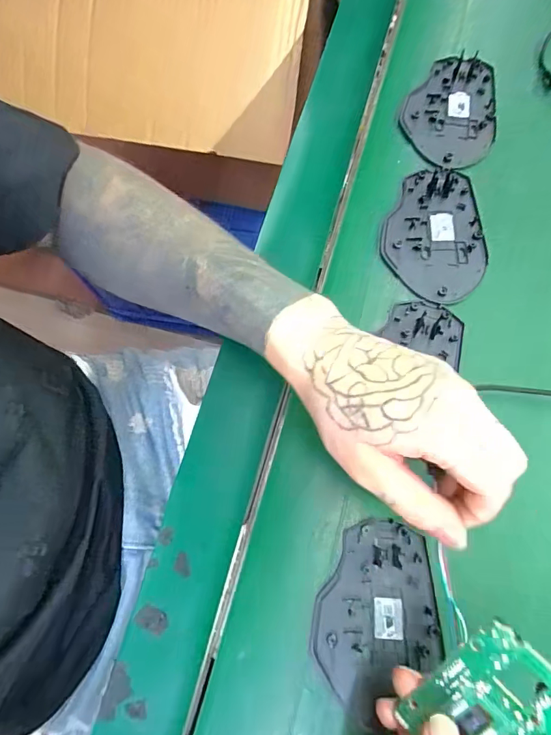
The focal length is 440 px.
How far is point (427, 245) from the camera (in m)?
0.329
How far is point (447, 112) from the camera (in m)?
0.362
